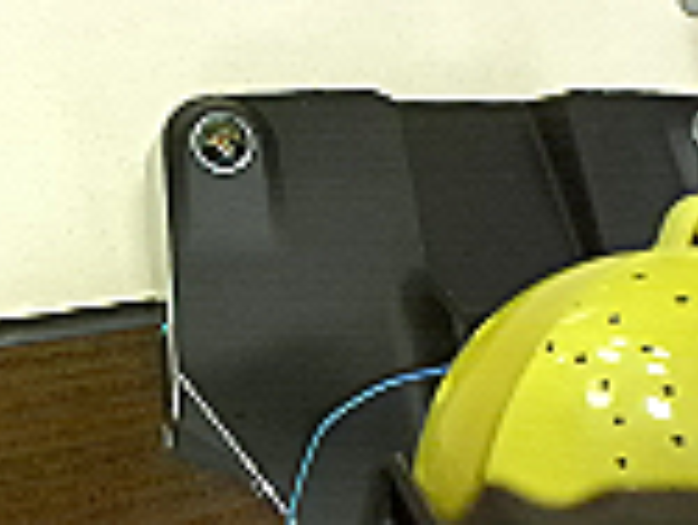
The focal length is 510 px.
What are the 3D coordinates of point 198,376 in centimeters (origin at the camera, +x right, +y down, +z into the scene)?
(-11.9, 9.0, 39.5)

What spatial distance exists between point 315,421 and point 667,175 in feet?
1.526

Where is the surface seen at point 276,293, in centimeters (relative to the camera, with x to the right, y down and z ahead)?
(-6.2, 2.6, 42.7)

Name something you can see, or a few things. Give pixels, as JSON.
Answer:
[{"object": "yellow bowl", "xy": [650, 410]}]

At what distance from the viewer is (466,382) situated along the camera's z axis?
5.62 inches

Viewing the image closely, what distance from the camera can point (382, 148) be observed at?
482 millimetres

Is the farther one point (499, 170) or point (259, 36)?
point (259, 36)

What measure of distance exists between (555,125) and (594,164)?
0.061m

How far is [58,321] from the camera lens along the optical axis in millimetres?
674

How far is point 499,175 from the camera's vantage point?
558 mm

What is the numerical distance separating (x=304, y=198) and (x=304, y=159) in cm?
3.8

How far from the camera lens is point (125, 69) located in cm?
68.3

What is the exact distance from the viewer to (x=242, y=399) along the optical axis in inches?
15.60

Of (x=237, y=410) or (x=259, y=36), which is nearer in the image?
(x=237, y=410)

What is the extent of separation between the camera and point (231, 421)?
0.389m

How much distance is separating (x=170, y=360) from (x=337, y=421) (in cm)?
14.5

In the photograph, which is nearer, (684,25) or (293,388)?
(293,388)

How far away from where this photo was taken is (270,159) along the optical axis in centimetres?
45.5
